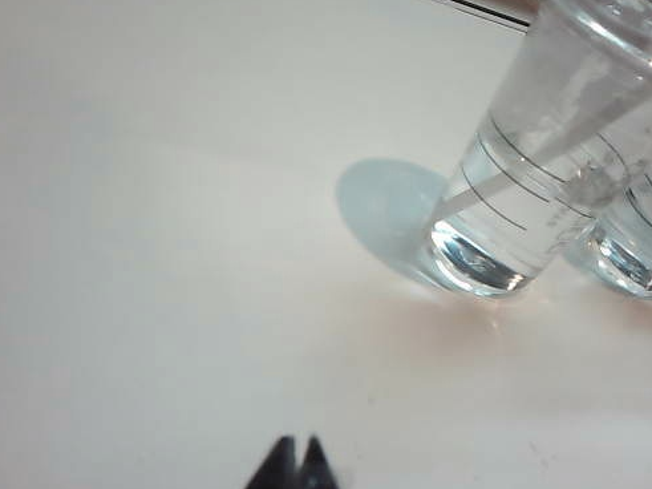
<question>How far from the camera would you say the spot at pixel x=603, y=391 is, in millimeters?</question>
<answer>Depth: 303 millimeters.</answer>
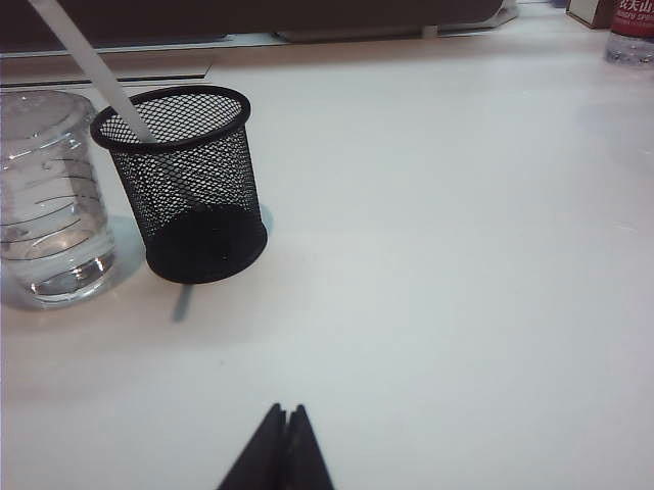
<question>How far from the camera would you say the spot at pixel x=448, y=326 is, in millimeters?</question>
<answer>Depth: 267 millimeters.</answer>
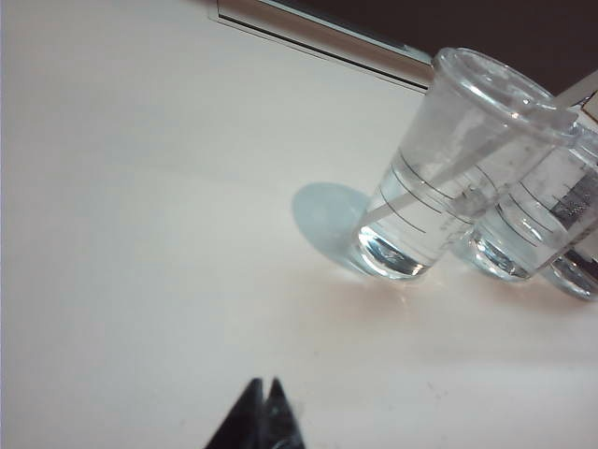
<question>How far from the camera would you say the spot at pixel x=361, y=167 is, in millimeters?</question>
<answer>Depth: 428 millimeters.</answer>
